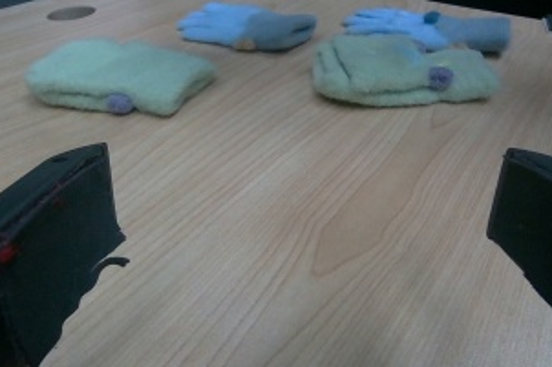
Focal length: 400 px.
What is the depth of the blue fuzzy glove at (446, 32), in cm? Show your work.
Real size ≈ 13.3 cm
Opposite edges: (344, 24), (508, 37)
Apparent size = √((508 - 344)² + (37 - 24)²) = 165 px
Distance = focal length × real size / apparent size = 400 × 13.3 / 165 = 32.2 cm
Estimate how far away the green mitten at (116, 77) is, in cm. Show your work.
Real size ≈ 11.7 cm
Opposite edges: (28, 72), (209, 83)
Apparent size = √((209 - 28)² + (83 - 72)²) = 181 px
Distance = focal length × real size / apparent size = 400 × 11.7 / 181 = 25.9 cm
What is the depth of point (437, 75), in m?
0.249
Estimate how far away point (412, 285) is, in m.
0.148
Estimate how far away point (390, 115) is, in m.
0.245
